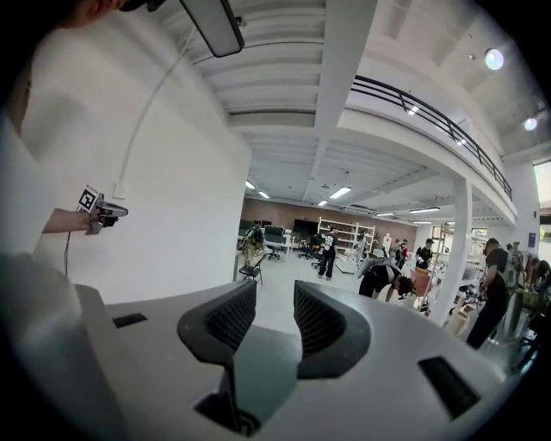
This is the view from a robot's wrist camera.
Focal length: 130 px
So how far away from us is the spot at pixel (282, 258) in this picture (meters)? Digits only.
5.26
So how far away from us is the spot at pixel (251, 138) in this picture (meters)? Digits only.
2.05
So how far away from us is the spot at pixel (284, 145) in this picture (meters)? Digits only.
2.18
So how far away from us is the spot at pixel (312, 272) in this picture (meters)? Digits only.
4.15
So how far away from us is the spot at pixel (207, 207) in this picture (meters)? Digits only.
1.48
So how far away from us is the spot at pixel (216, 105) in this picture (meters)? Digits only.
1.16
